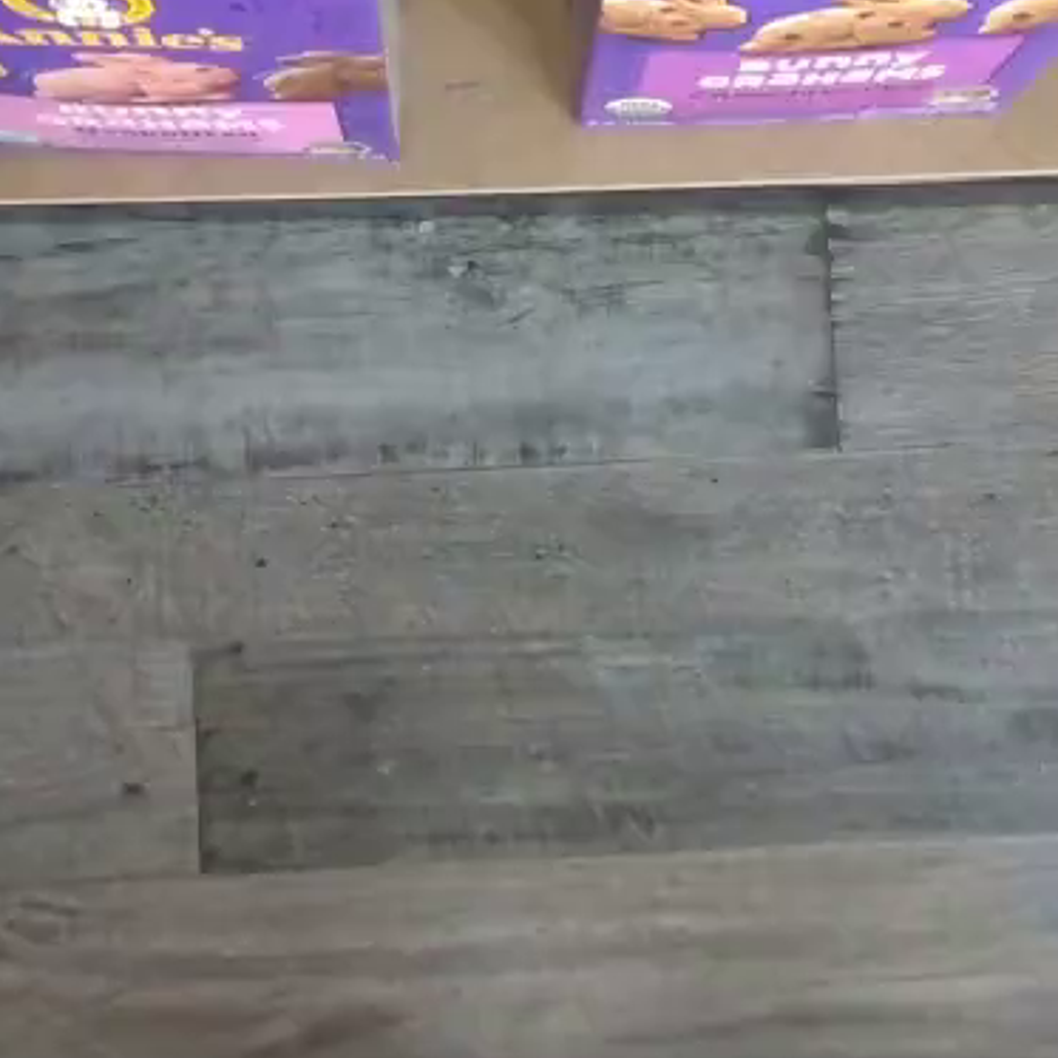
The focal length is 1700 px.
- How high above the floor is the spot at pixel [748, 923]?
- 0.0 inches
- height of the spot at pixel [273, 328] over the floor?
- 0.0 inches
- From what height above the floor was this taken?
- 24.6 inches
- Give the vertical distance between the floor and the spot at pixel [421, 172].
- 2.7 inches
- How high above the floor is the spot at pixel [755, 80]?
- 4.9 inches
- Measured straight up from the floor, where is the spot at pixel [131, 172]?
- 3.0 inches
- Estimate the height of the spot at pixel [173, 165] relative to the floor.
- 3.0 inches
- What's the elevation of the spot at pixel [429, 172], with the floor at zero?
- 2.7 inches
